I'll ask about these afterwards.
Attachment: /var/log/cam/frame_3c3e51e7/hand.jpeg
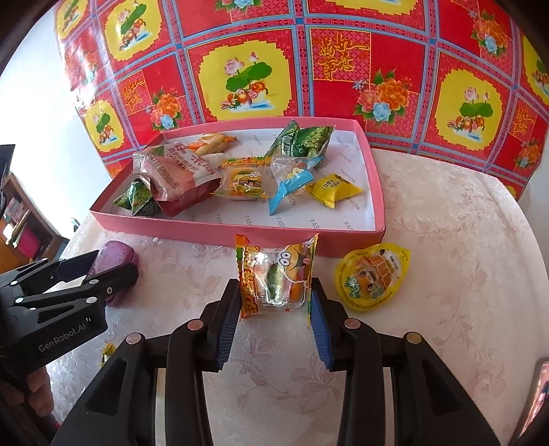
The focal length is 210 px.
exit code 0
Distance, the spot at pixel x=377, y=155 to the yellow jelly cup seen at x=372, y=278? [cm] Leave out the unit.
17.6
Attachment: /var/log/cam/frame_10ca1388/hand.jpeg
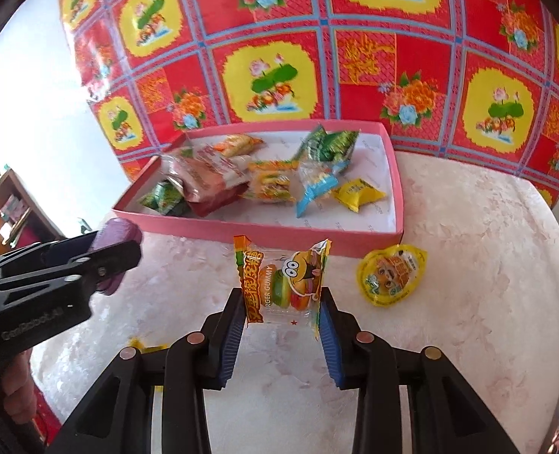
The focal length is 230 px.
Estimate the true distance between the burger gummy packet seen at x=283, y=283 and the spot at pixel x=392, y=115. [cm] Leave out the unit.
23.9
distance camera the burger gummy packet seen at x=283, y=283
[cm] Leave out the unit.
10.6
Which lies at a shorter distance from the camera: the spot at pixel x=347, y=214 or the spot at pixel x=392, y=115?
spot at pixel x=347, y=214
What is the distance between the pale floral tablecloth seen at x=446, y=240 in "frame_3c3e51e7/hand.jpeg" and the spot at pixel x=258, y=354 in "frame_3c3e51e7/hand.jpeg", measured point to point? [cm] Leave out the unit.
17.1
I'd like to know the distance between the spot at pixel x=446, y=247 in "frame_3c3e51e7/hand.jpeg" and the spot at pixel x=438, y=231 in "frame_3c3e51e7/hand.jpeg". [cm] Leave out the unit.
1.8
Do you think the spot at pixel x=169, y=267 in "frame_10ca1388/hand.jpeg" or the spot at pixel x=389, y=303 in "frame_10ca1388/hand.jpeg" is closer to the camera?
spot at pixel x=389, y=303 in "frame_10ca1388/hand.jpeg"
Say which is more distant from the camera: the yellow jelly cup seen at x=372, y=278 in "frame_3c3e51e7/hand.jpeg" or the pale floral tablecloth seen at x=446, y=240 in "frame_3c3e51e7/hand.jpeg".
pale floral tablecloth
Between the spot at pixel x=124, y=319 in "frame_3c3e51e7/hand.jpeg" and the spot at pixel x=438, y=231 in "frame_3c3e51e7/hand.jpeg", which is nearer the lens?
spot at pixel x=124, y=319 in "frame_3c3e51e7/hand.jpeg"
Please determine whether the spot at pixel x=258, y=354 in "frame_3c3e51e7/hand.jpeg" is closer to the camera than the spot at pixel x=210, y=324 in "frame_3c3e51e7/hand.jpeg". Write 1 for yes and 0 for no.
0
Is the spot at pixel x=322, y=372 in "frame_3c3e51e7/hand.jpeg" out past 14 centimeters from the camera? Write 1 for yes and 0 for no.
0
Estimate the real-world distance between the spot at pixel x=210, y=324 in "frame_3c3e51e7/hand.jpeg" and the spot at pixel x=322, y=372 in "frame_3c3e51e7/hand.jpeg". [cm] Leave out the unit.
6.8
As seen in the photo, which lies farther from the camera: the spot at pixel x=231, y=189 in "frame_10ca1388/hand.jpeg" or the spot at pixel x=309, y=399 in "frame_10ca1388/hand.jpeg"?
spot at pixel x=231, y=189 in "frame_10ca1388/hand.jpeg"
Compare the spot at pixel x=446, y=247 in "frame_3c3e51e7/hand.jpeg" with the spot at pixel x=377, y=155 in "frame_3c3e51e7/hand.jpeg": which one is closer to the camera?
spot at pixel x=446, y=247 in "frame_3c3e51e7/hand.jpeg"
